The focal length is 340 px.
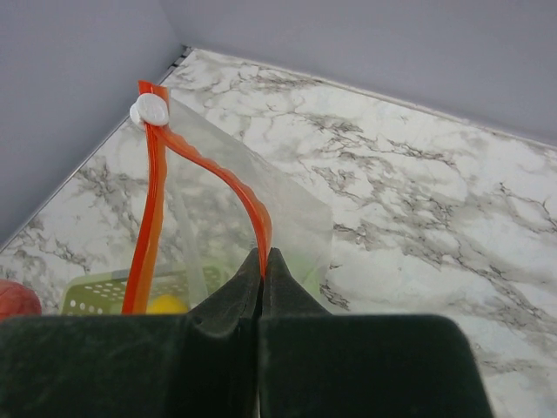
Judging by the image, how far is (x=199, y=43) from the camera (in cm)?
74.5

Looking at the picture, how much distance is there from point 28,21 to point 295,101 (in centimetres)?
44.4

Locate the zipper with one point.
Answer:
[237,188]

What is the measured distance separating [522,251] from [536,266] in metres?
0.021

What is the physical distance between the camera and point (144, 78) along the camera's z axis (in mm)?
740

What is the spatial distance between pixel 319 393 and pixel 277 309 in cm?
5.3

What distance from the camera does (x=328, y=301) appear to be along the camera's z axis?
425 millimetres

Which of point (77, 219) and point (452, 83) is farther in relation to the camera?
point (77, 219)

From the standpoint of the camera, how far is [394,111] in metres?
0.545

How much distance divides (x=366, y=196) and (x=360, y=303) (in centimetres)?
15.2

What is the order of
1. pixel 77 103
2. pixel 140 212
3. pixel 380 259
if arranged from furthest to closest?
pixel 77 103
pixel 140 212
pixel 380 259

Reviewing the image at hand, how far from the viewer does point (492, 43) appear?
16.11 inches

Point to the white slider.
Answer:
(150, 110)

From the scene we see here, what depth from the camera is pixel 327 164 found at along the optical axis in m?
0.523

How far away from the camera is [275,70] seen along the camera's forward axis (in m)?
0.654

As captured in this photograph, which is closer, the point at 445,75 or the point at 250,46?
the point at 445,75

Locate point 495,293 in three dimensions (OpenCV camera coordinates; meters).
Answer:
(0.247, 0.095, 0.389)

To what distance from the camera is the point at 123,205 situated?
1.872 feet

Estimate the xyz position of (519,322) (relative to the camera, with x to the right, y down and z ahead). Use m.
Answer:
(0.262, 0.123, 0.371)
